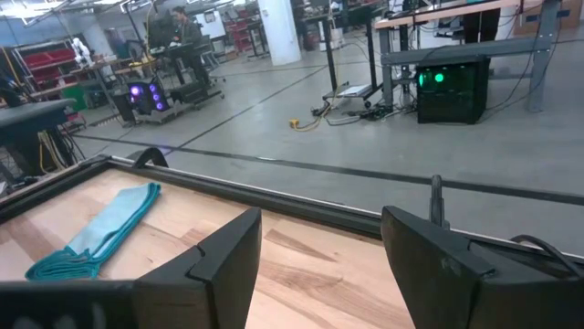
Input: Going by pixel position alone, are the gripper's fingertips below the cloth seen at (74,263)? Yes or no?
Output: No.
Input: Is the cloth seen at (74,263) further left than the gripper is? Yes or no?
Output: Yes.
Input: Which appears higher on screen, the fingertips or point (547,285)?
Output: The fingertips.
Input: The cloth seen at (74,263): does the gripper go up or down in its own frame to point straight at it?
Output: Down.
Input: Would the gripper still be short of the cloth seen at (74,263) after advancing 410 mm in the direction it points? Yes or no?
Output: No.
